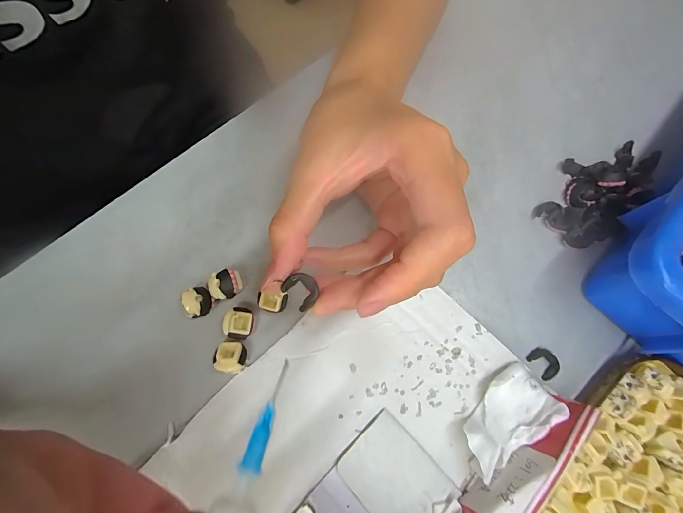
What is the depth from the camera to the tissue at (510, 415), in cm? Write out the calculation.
Edge pixels: (482, 478), (568, 407)
True span parallel to the image plane ≈ 5.5 cm
Span in pixels = √((568 − 482)² + (478 − 407)²) = 112 px
Focal length ≈ 340 px
Distance = focal length × true span ÷ span in pixels = 340 × 5.5 ÷ 112 = 16.7 cm
